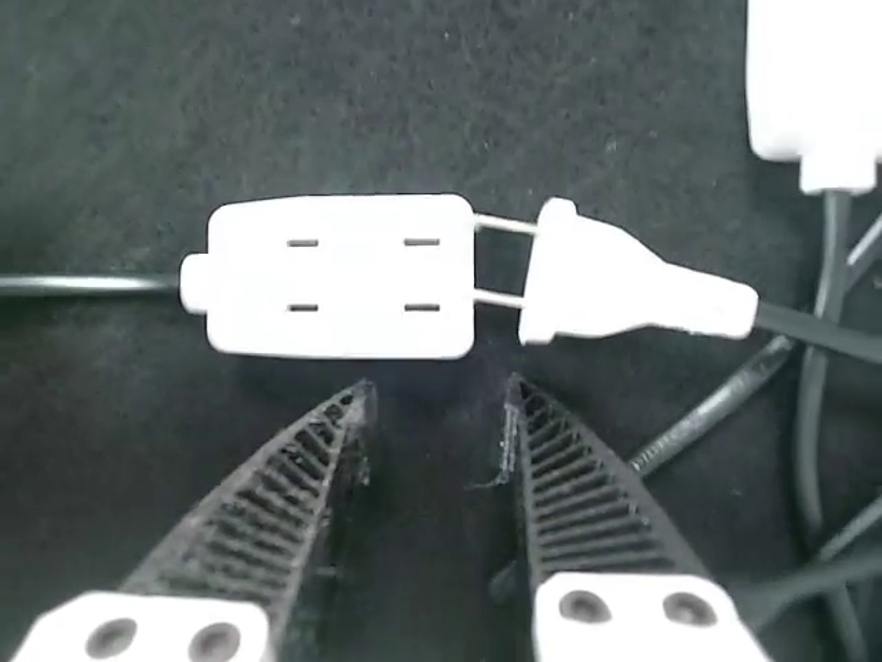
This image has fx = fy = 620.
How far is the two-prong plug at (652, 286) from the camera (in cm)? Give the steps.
True size ≈ 4.2 cm
Opposite edges: (528, 269), (757, 302)
Size in pixels = √((757 − 528)² + (302 − 269)²) = 231 px
Distance = focal length × true size / size in pixels = 620 × 4.2 / 231 = 11.3 cm
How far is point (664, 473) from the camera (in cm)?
12.9
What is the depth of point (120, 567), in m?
0.14
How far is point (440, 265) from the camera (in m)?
0.12
